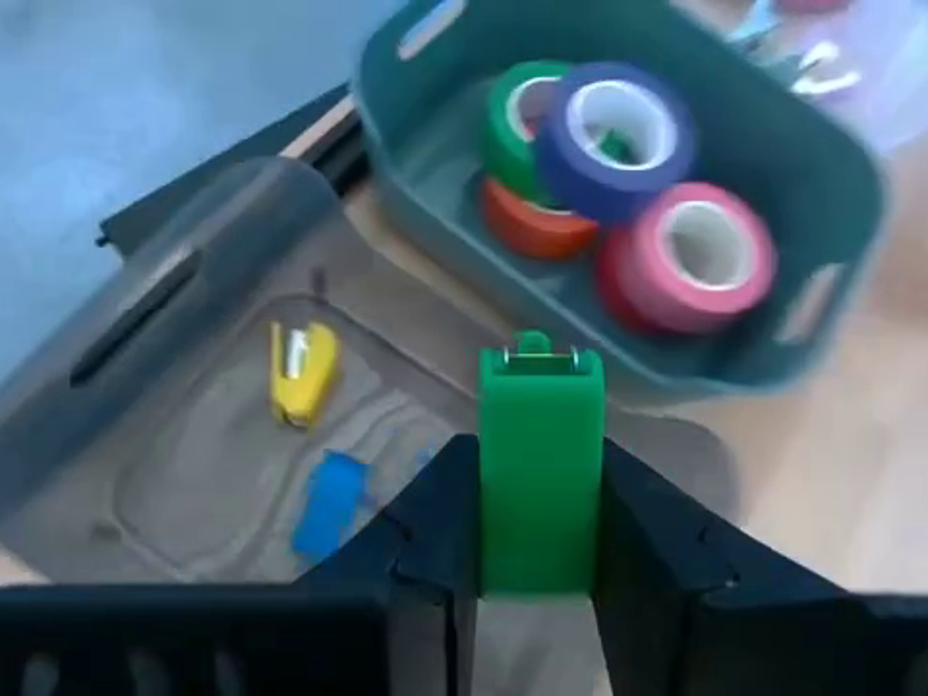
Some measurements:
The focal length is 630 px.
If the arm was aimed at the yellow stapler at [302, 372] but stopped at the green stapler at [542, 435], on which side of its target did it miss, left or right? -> right
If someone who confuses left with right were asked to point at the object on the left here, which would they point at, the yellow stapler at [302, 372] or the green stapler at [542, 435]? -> the green stapler
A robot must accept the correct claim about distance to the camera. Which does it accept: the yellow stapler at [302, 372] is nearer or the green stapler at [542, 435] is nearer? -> the green stapler is nearer
